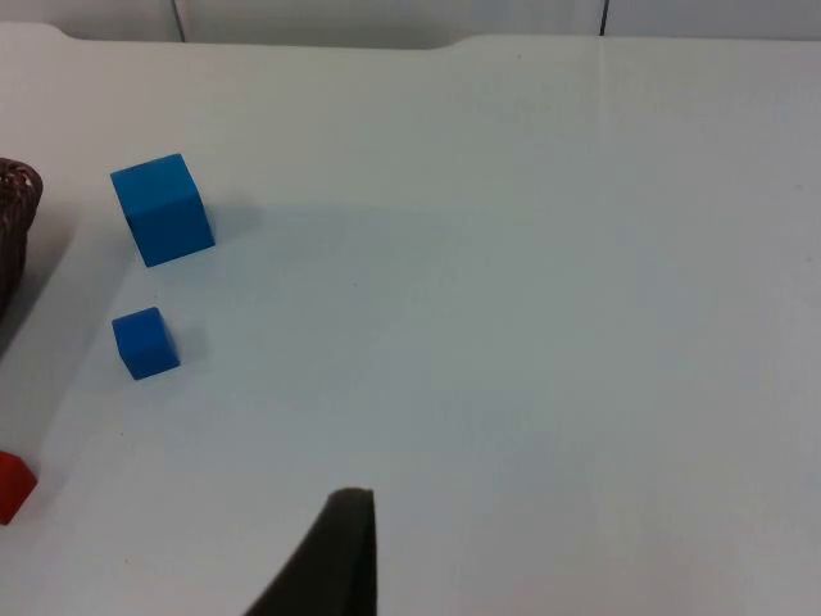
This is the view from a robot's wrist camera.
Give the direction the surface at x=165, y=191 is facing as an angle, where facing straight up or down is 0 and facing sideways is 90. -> 1°
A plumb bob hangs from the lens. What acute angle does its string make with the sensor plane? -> 49°
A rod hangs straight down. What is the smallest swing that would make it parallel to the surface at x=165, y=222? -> 3°
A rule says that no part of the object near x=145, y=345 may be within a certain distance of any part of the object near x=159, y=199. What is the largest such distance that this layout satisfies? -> 65 mm
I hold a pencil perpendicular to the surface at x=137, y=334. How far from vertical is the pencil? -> 6°
